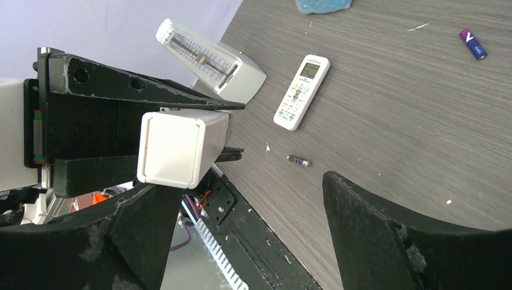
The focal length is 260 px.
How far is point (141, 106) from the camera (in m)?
0.200
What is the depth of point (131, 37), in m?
0.607
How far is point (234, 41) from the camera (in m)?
0.620
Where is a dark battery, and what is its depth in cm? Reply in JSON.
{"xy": [468, 37], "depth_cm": 31.5}
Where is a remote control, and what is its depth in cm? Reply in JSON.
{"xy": [315, 66], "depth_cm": 43.2}
